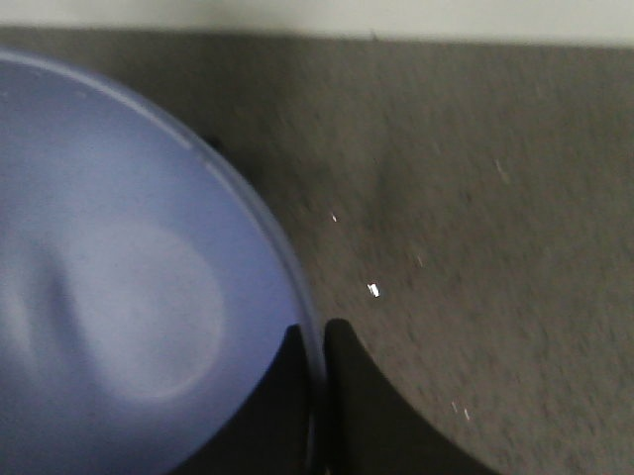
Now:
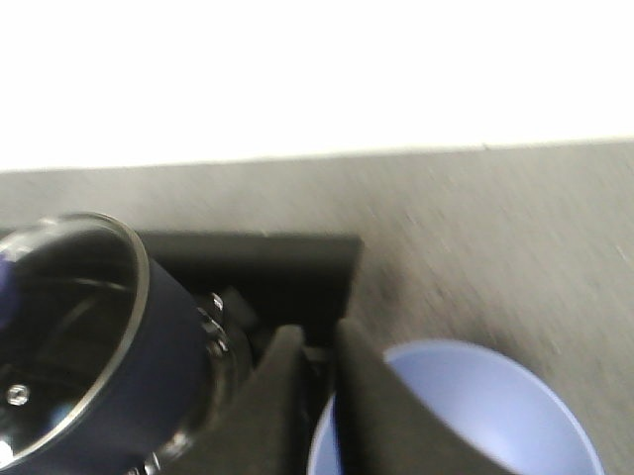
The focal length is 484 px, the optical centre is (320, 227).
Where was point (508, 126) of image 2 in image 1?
[401, 12]
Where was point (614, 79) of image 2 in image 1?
out of view
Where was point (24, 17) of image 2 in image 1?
out of view
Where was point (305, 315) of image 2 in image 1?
hidden
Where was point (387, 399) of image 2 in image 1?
on the gripper
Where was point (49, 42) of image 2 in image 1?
out of view
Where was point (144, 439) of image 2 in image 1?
out of view
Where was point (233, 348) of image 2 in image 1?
hidden
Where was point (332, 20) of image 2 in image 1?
out of view
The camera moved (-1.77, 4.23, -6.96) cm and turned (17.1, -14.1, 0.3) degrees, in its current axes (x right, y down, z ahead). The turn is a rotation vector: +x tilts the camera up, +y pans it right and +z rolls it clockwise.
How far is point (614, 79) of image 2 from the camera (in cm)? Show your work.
Same point in image 1: out of view, so can't triangulate
Depth by eye ~ 39.1 cm
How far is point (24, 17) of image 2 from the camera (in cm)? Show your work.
Same point in image 1: out of view, so can't triangulate
Depth by eye ~ 47.2 cm
